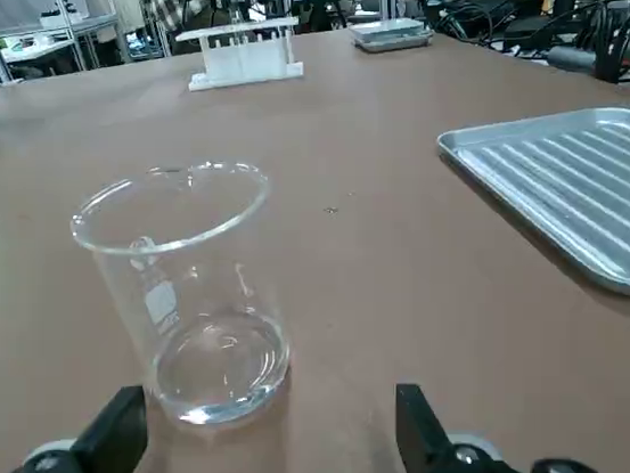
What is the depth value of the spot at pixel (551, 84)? 23.3 inches, roughly.
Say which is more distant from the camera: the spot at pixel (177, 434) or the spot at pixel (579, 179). The farther one is the spot at pixel (579, 179).
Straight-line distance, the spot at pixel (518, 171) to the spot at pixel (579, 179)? My estimate is 1.7 inches.
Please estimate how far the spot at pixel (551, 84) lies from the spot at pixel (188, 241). About 23.1 inches, straight-line.
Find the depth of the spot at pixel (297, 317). Maybe 10.0 inches.
